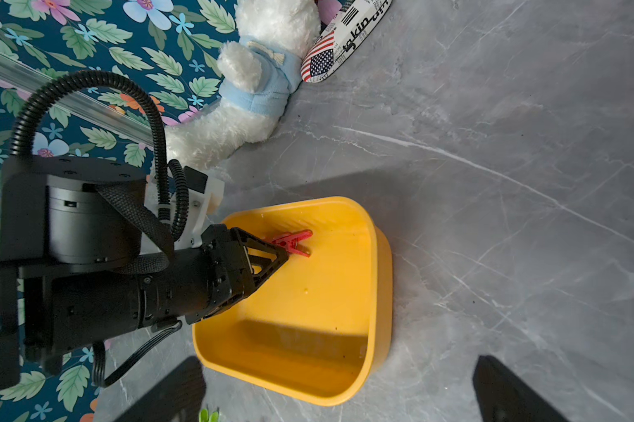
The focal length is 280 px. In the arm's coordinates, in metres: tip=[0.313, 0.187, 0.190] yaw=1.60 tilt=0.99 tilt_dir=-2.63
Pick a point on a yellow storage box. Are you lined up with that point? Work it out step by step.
Yellow storage box: pixel (301, 340)
Where the gripper would land if lowered straight down: (456, 348)
Gap right in the picture ≈ -0.163 m
Gap up in the picture ≈ 0.001 m
Picture right, in the arm's axes = (cos(yaw), sin(yaw)) = (cos(1.60), sin(1.60)) = (-0.029, 1.000)
Picture up, in the arm's axes = (-sin(yaw), cos(yaw)) = (-1.000, -0.029)
Move = gap right × picture right + gap up × picture up = -0.163 × (-0.029, 1.000) + 0.001 × (-1.000, -0.029) = (0.004, -0.163) m
Goal = tip + move = (0.313, 0.187) + (0.004, -0.163) = (0.317, 0.024) m
Length of the move = √(0.004² + (-0.163)²) = 0.163 m
Lined up (within 0.02 m)? 0.163 ≥ 0.02, so no
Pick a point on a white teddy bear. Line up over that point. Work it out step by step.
White teddy bear: pixel (277, 17)
Where the gripper would land if lowered straight down: (456, 348)
Gap right in the picture ≈ -0.146 m
Gap up in the picture ≈ 0.367 m
Picture right, in the arm's axes = (cos(yaw), sin(yaw)) = (cos(1.60), sin(1.60)) = (-0.029, 1.000)
Picture up, in the arm's axes = (-sin(yaw), cos(yaw)) = (-1.000, -0.029)
Move = gap right × picture right + gap up × picture up = -0.146 × (-0.029, 1.000) + 0.367 × (-1.000, -0.029) = (-0.363, -0.157) m
Goal = tip + move = (0.313, 0.187) + (-0.363, -0.157) = (-0.050, 0.030) m
Length of the move = √((-0.363)² + (-0.157)²) = 0.395 m
Lined up already (within 0.02 m)? 0.395 ≥ 0.02, so no
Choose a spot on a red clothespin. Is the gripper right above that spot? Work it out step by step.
Red clothespin: pixel (288, 241)
Where the gripper would land if lowered straight down: (456, 348)
Gap right in the picture ≈ -0.180 m
Gap up in the picture ≈ 0.109 m
Picture right, in the arm's axes = (cos(yaw), sin(yaw)) = (cos(1.60), sin(1.60)) = (-0.029, 1.000)
Picture up, in the arm's axes = (-sin(yaw), cos(yaw)) = (-1.000, -0.029)
Move = gap right × picture right + gap up × picture up = -0.180 × (-0.029, 1.000) + 0.109 × (-1.000, -0.029) = (-0.104, -0.183) m
Goal = tip + move = (0.313, 0.187) + (-0.104, -0.183) = (0.209, 0.004) m
Length of the move = √((-0.104)² + (-0.183)²) = 0.210 m
Lined up (within 0.02 m)? 0.210 ≥ 0.02, so no
